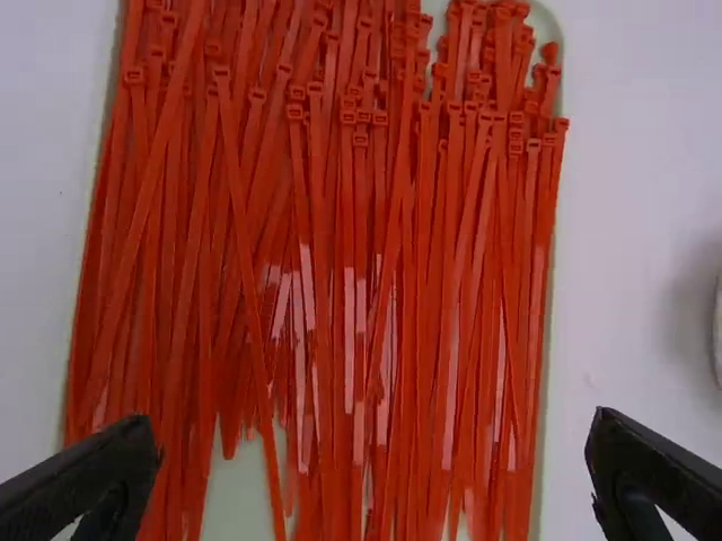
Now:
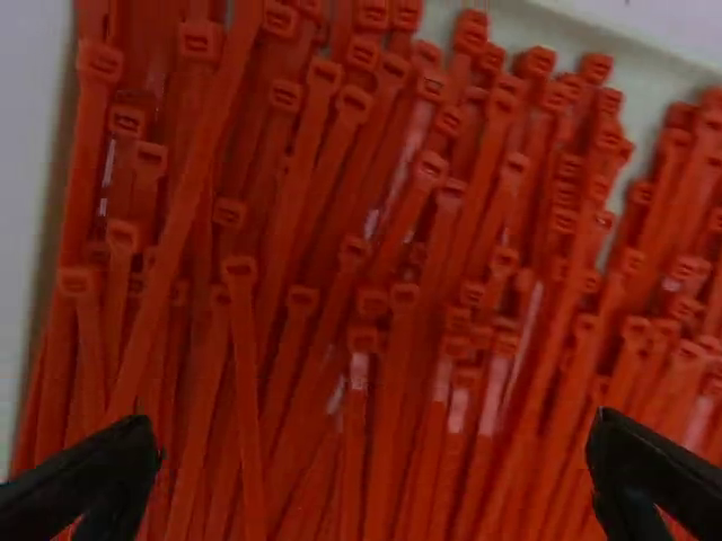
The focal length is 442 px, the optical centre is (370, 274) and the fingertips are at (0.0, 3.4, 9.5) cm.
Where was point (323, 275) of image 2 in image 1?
[268, 83]
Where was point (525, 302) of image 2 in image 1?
[387, 99]
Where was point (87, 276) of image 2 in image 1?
[140, 69]
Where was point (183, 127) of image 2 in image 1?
[185, 1]
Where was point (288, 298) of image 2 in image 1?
[250, 94]
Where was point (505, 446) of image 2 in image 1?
[391, 201]
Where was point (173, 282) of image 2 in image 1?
[185, 79]
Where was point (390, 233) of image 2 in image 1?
[302, 58]
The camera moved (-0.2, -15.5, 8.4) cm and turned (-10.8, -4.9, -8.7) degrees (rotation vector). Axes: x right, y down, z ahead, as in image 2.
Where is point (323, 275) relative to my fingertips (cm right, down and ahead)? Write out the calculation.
Same point in image 1: (268, 83)
Lens distortion: small
Without the rotation = (268, 83) rotated by (10.8, 4.9, 8.7) degrees = (337, -34)
Disparity in y = -34 - 275 = -309 px
Pixels from centre = -34 - 274 = -308 px
Depth = (focal length · move down - pixels from centre · move ahead) / disparity = (442 · (-15.5) - (-308) · 8.4) / (-309) = (-6851 - (-2587.2)) / (-309) = -4263.8 / (-309) = 13.8 cm
Right of the camera = (x - centre x) · depth / focal length = (323 - 370) · 13.8 / 442 = -1.5 cm
Down from the camera = (y - centre y) · depth / focal length = (275 - 274) · 13.8 / 442 = 0.0 cm
From the fingertips = (right, down, depth) - fingertips = (-1.5, 0.0, 13.8) - (0.0, 3.4, 9.5) = (-1.5, -3.4, 4.3) cm
Between the fingers? no
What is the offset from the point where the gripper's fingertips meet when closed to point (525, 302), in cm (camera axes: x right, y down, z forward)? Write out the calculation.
Same point in image 1: (387, 99)
Lens distortion: small
Without the rotation = (387, 99) rotated by (10.8, 4.9, 8.7) degrees = (465, 0)
Disparity in y = 0 - 302 = -302 px
Pixels from centre = 0 - 274 = -274 px
Depth = (focal length · move down - pixels from centre · move ahead) / disparity = (442 · (-15.5) - (-274) · 8.4) / (-302) = (-6851 - (-2301.6)) / (-302) = -4549.4 / (-302) = 15.1 cm
Right of the camera = (x - centre x) · depth / focal length = (525 - 370) · 15.1 / 442 = 5.3 cm
Down from the camera = (y - centre y) · depth / focal length = (302 - 274) · 15.1 / 442 = 1.0 cm
From the fingertips = (right, down, depth) - fingertips = (5.3, 1.0, 15.1) - (0.0, 3.4, 9.5) = (5.3, -2.4, 5.6) cm
Between the fingers? no
